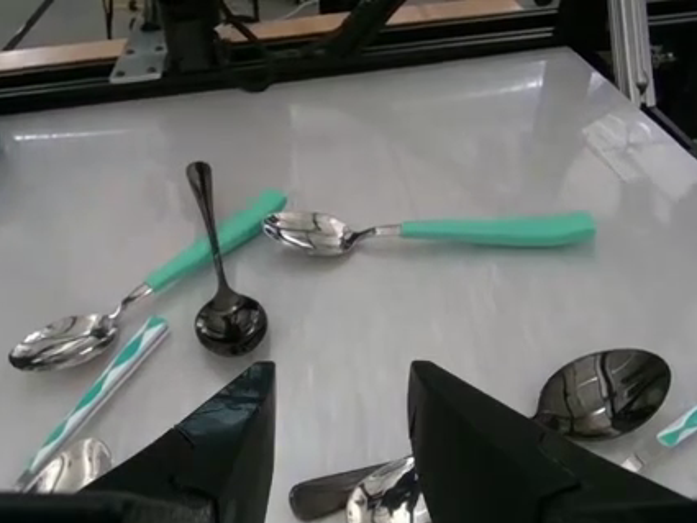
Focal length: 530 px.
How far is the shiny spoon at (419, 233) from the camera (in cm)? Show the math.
True size ≈ 18.8 cm
Opposite edges: (266, 233), (594, 233)
Apparent size = 594 − 266 = 328 px
Depth = focal length × true size ÷ apparent size = 530 × 18.8 ÷ 328 = 30.4 cm
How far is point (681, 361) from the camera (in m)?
0.253
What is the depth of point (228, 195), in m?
0.382
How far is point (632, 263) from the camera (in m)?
0.299
